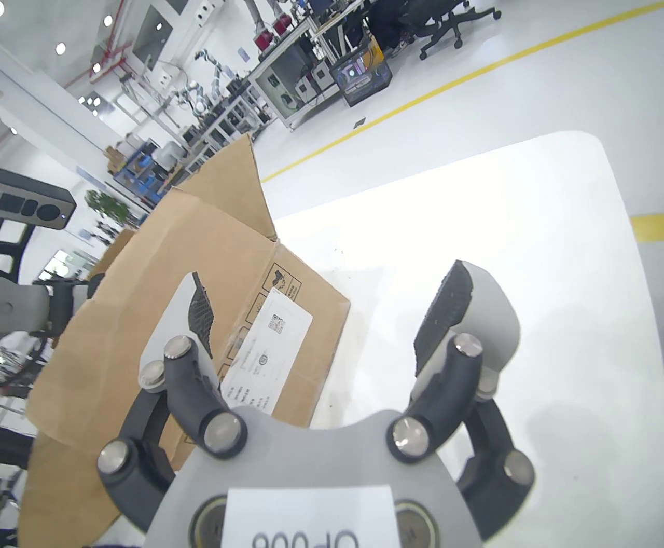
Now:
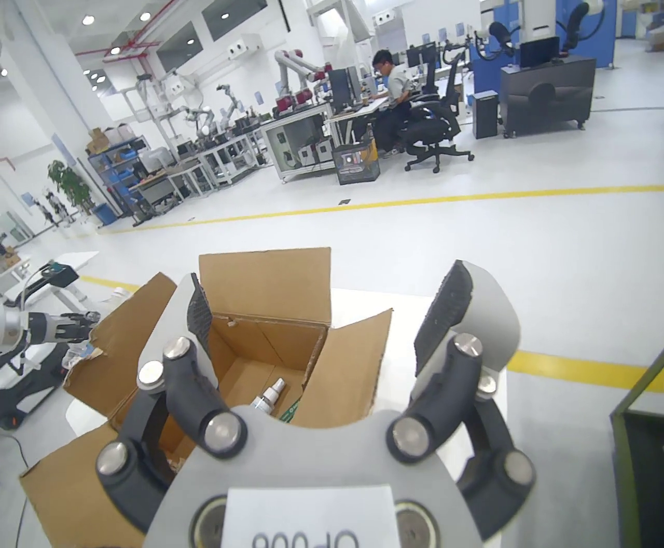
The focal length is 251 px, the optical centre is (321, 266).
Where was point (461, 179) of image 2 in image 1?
[492, 44]
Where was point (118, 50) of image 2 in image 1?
[99, 65]
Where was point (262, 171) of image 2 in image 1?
[268, 128]
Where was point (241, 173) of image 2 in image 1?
[250, 138]
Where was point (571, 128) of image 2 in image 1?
out of view
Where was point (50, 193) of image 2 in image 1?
[99, 222]
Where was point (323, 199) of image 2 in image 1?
[336, 129]
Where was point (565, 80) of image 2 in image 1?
out of view
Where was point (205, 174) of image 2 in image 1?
[216, 152]
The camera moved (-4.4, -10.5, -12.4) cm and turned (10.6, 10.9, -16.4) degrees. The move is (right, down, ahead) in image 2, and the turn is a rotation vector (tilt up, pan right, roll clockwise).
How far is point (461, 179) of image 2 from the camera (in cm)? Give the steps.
Match in image 1: (492, 44)
Lens distortion: too large to triangulate
Depth by eye ~ 223.7 cm
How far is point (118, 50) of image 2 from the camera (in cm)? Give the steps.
Match in image 1: (99, 65)
Lens distortion: too large to triangulate
Depth by eye ~ 546.8 cm
